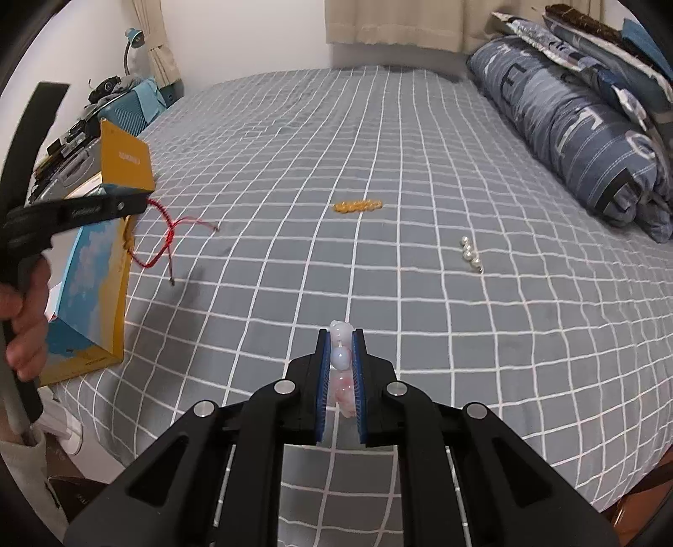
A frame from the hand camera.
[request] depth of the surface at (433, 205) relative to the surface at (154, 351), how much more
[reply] 121 mm
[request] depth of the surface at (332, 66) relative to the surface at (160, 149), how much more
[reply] 239 mm
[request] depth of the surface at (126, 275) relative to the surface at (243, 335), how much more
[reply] 53 mm
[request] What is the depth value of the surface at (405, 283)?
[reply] 265 mm
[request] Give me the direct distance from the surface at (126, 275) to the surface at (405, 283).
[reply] 391 mm
